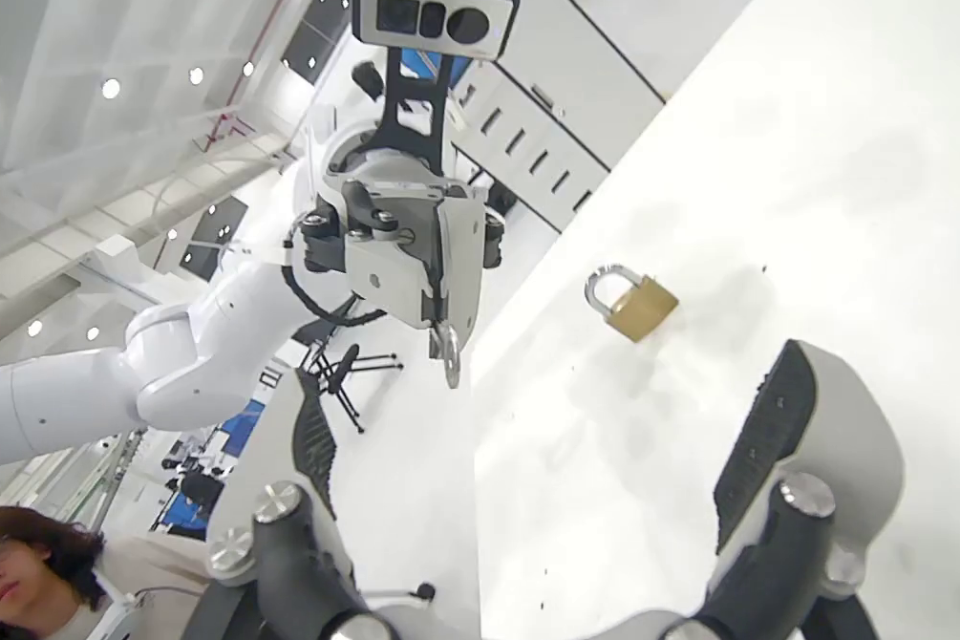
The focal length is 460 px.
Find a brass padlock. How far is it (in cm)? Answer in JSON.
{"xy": [647, 304], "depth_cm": 31.3}
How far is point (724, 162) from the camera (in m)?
0.348
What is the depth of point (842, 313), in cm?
20.7
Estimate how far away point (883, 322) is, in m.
0.189
